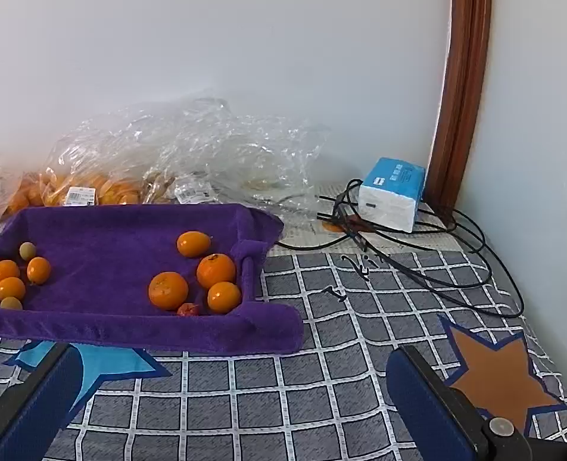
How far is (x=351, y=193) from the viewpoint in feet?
2.076

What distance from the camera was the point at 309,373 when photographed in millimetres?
317

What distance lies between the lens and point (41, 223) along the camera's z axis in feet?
1.442

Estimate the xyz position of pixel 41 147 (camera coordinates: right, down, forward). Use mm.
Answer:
(-431, -156, 546)

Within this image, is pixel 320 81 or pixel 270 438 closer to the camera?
pixel 270 438

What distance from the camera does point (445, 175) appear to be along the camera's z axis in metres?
0.662

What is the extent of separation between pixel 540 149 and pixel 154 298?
0.550 meters

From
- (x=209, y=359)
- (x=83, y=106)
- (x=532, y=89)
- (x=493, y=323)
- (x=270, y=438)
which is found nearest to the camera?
(x=270, y=438)

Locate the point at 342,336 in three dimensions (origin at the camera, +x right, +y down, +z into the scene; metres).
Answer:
(0.060, 0.105, 0.352)

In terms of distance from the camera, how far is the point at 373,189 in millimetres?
525

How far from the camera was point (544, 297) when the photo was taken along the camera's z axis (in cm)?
42.6

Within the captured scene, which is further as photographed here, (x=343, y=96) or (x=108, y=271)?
(x=343, y=96)

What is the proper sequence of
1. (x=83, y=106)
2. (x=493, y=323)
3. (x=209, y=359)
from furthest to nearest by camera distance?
(x=83, y=106) > (x=493, y=323) > (x=209, y=359)

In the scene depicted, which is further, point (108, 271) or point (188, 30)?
point (188, 30)

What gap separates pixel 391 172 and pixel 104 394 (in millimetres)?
506

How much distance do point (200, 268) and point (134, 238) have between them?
5.39 inches

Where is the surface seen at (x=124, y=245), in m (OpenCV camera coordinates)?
(-0.205, 0.019, 0.444)

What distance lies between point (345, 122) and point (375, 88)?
8.4 centimetres

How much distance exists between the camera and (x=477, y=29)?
501mm

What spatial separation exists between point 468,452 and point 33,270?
43.9cm

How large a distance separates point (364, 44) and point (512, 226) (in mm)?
381

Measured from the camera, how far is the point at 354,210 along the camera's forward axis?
55.3 cm

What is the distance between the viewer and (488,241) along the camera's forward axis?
575 millimetres
